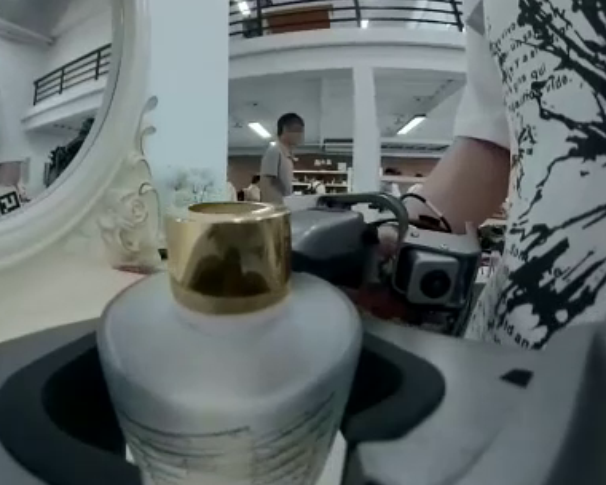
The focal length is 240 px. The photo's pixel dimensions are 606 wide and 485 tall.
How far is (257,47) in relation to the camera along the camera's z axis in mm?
2349

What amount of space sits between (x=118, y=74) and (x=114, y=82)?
0.017 m

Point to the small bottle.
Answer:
(228, 382)

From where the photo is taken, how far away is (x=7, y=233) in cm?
13.3

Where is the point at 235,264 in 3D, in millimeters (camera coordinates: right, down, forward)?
(-20, 7, 72)

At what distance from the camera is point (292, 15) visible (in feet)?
7.839

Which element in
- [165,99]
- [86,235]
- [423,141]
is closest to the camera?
[86,235]

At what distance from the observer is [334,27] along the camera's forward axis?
8.113ft

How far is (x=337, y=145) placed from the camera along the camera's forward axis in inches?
174.33

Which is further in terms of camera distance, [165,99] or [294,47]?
[294,47]

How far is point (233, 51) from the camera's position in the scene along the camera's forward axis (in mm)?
2378

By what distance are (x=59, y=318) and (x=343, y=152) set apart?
4.725 m

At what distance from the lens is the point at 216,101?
0.766 metres

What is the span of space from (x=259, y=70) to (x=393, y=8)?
2.014 metres

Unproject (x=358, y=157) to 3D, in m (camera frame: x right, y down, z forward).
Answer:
(0.639, -0.920, 2.635)

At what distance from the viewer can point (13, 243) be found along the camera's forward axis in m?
0.141

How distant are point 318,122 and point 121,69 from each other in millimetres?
4621

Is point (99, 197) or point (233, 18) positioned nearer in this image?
point (99, 197)
